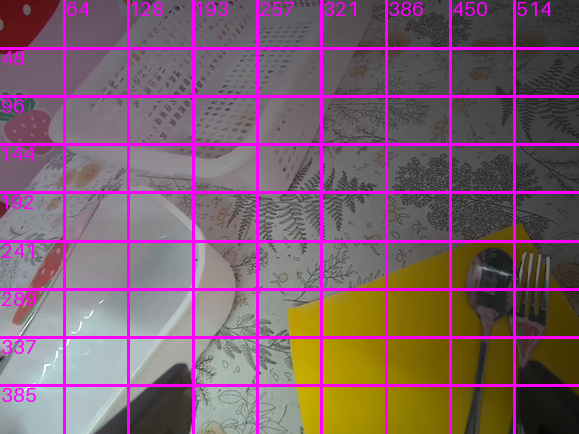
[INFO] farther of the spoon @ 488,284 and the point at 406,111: the point at 406,111
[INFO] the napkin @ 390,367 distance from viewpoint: 231 mm
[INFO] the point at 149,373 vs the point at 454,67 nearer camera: the point at 149,373
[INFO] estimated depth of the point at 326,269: 290 mm
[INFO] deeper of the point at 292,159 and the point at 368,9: the point at 368,9
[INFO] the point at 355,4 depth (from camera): 345 mm
